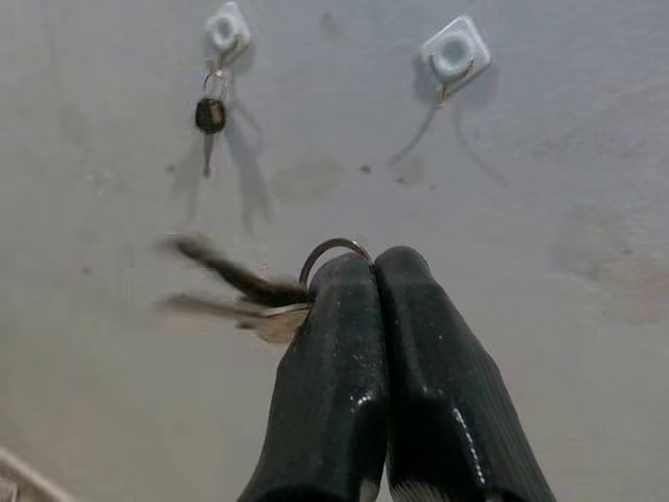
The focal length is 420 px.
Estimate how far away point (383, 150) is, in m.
0.39
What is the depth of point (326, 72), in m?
0.40
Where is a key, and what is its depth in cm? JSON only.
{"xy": [210, 110], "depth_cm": 43.5}
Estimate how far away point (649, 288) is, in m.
0.33
